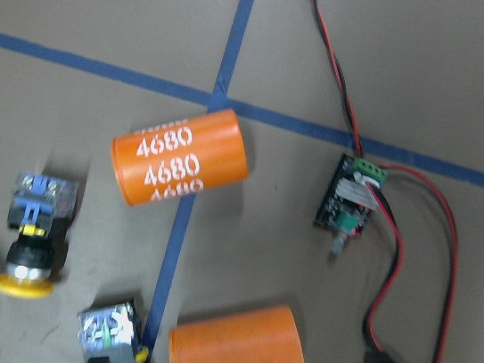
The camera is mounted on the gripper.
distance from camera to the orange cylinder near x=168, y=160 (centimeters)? 24.9cm
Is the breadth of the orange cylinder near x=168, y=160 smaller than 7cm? yes
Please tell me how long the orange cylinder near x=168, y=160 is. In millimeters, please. 79mm
